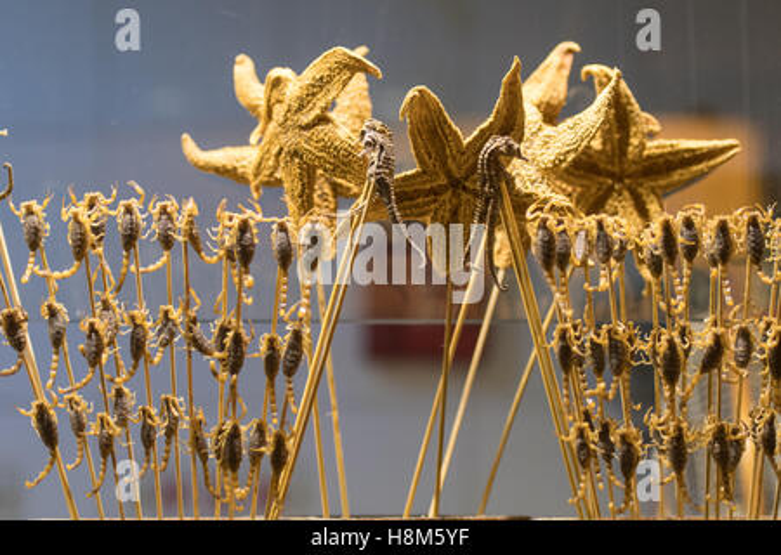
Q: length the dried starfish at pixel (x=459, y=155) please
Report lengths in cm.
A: 13.2 cm
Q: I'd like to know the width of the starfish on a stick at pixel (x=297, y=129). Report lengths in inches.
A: 3.9 in
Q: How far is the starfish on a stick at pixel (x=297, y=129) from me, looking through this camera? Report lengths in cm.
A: 68.2 cm
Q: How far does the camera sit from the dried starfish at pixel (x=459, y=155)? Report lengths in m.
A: 0.643 m
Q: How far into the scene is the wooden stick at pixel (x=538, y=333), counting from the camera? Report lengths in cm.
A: 61.9 cm
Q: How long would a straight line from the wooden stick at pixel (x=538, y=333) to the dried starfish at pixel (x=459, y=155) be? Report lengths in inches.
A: 4.0 in
